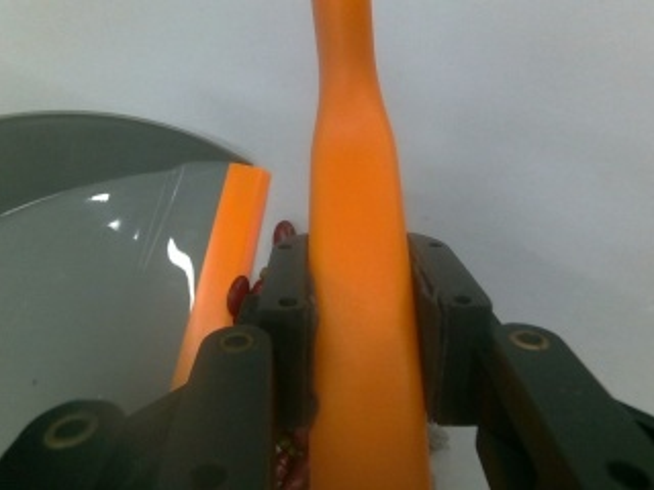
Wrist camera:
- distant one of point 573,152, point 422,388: Point 573,152.
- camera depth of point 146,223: 7.0 inches.
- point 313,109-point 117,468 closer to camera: Point 117,468.
